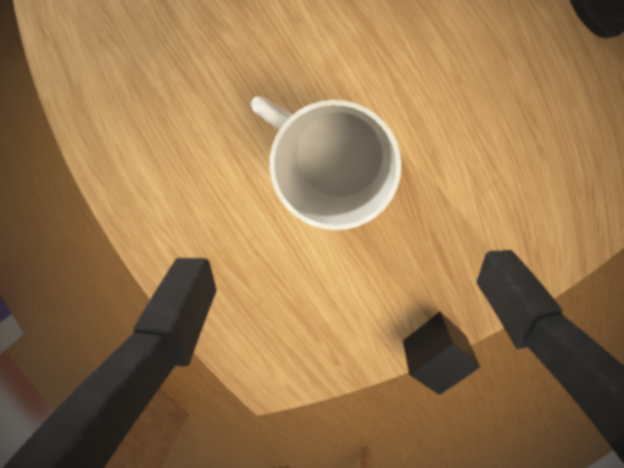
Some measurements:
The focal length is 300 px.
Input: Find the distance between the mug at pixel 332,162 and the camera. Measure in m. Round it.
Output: I'd say 0.26m.
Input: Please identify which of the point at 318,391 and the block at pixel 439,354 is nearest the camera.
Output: The block at pixel 439,354 sits closer.
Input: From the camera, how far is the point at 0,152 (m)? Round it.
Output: Around 1.11m.
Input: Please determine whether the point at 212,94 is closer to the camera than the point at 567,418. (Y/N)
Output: Y.
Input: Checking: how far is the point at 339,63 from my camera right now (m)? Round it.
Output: About 0.23m from the camera.
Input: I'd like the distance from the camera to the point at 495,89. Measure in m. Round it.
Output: 0.22m from the camera.
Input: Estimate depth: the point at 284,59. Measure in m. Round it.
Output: The depth is 0.23m.
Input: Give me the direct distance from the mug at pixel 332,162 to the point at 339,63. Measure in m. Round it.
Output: About 0.09m, straight-line.
